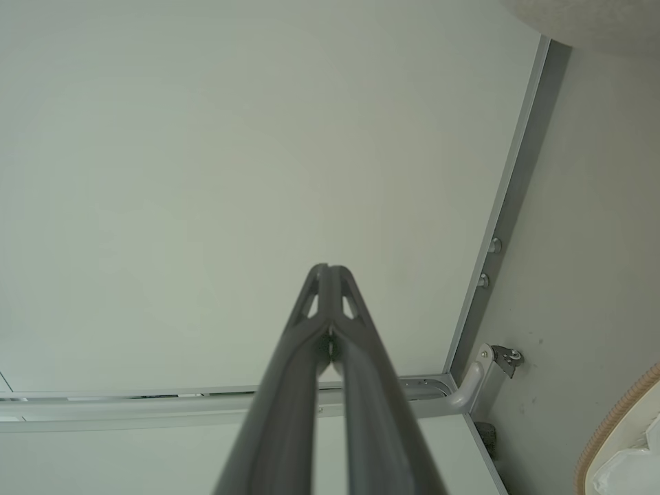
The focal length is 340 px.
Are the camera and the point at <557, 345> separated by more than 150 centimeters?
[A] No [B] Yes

A

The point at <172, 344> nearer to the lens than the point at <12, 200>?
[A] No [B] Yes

A

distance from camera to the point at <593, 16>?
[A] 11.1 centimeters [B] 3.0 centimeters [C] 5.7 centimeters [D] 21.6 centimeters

D

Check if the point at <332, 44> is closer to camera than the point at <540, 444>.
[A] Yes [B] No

A

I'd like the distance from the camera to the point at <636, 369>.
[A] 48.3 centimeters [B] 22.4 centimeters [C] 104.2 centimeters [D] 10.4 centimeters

A

